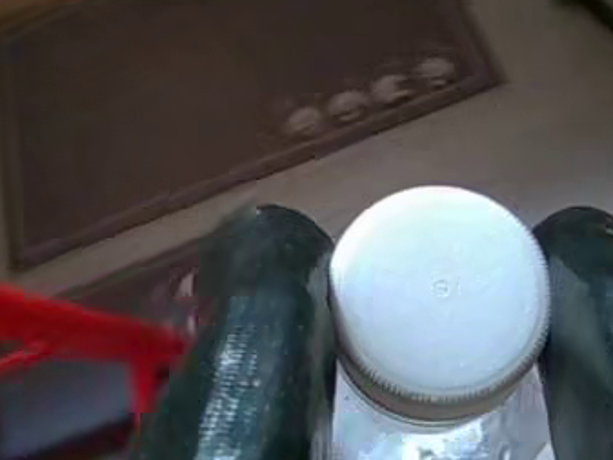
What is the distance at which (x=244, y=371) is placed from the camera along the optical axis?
6.3cm

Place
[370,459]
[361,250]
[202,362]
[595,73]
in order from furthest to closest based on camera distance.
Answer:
1. [595,73]
2. [370,459]
3. [361,250]
4. [202,362]

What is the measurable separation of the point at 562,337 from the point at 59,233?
1076mm

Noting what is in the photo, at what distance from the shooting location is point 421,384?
0.266ft

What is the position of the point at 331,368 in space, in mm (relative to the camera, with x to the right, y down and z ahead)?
(3, 14, 74)

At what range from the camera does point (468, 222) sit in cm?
8.8

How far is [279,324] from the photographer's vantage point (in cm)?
6.9

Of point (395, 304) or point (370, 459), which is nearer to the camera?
point (395, 304)

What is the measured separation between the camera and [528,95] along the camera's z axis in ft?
3.09

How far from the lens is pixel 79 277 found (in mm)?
1048

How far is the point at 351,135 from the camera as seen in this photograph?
100.3 cm

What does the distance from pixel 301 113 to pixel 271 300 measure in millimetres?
985

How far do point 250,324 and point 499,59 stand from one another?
97.6cm

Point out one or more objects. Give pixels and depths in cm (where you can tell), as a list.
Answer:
- brown mat (228, 62)
- white cap (439, 300): 8.4 cm

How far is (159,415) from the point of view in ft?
0.21

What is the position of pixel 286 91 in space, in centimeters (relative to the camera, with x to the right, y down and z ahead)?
(-2.8, -20.1, 106.2)

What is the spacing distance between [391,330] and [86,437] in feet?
3.10

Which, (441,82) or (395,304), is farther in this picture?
(441,82)
